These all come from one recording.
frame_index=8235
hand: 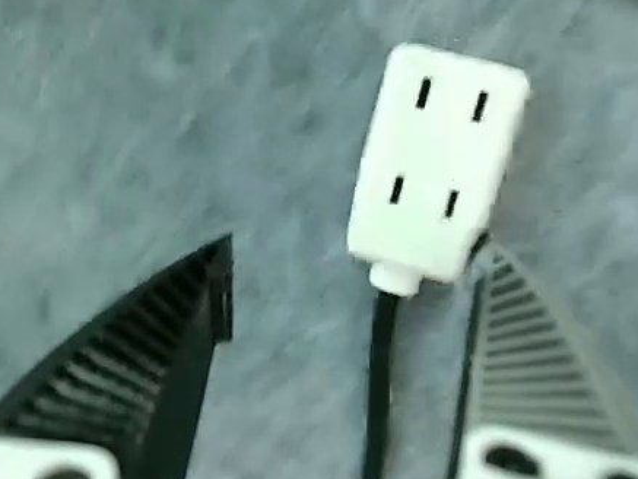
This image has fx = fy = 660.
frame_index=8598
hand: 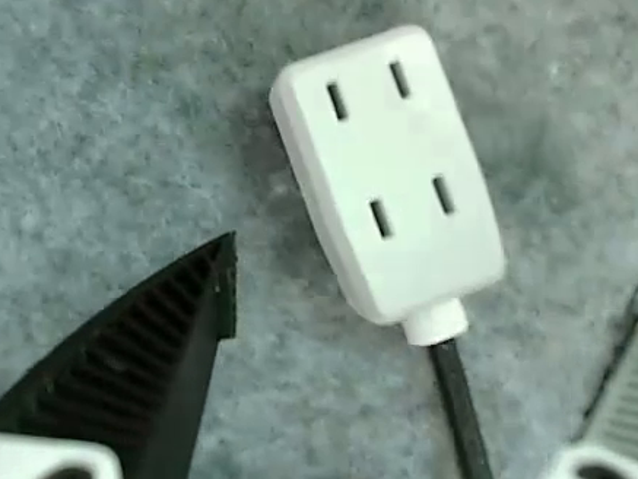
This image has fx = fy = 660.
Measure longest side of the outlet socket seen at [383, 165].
Approx. 5.2 centimetres

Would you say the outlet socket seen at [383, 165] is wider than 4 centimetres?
No

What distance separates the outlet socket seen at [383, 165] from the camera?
Approx. 10.5 centimetres

